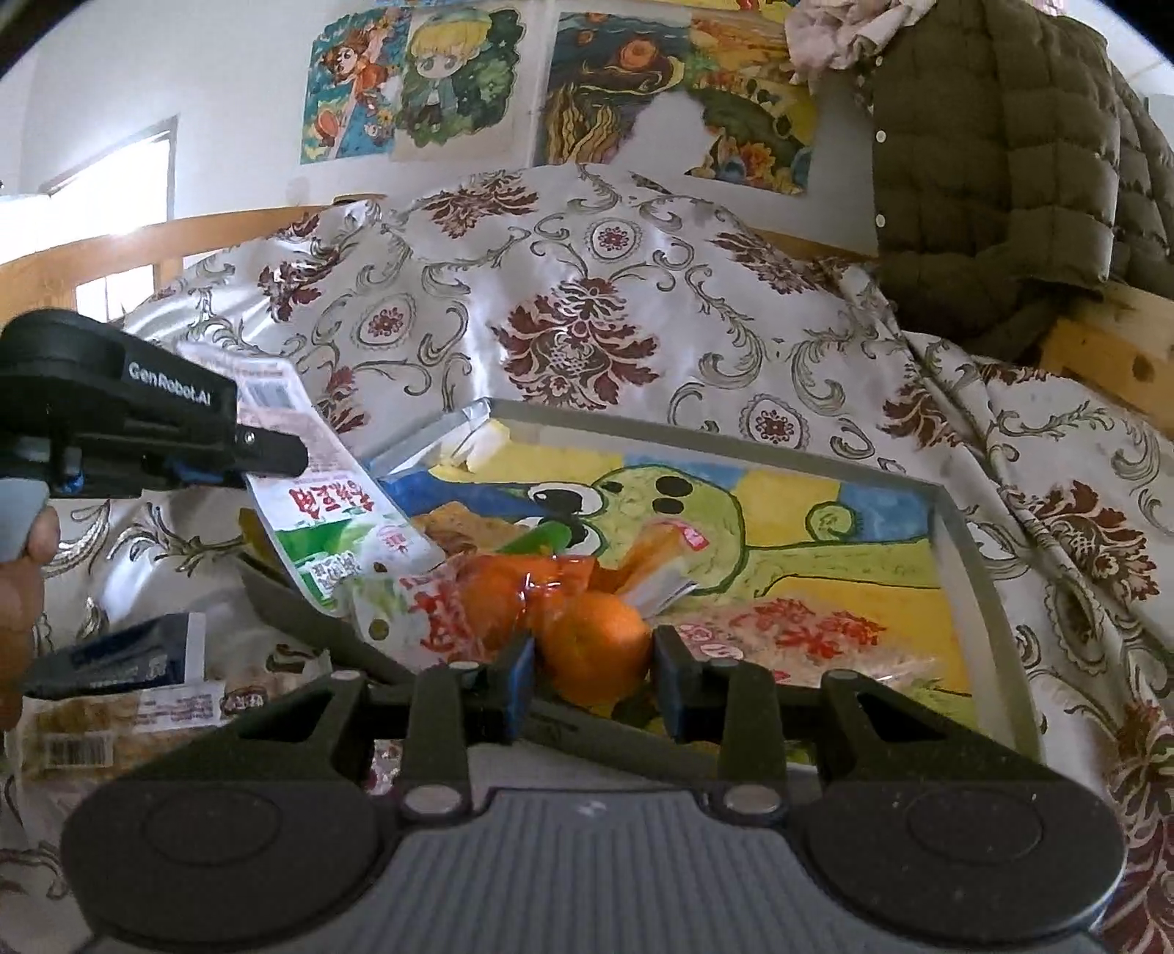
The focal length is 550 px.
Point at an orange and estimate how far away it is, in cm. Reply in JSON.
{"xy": [596, 647], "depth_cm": 12.6}
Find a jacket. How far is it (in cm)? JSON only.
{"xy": [980, 197], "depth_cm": 47.8}
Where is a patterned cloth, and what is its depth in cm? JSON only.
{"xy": [564, 286], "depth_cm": 53.0}
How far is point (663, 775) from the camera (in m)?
0.164
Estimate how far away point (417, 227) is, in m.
0.605
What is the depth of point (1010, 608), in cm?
24.6
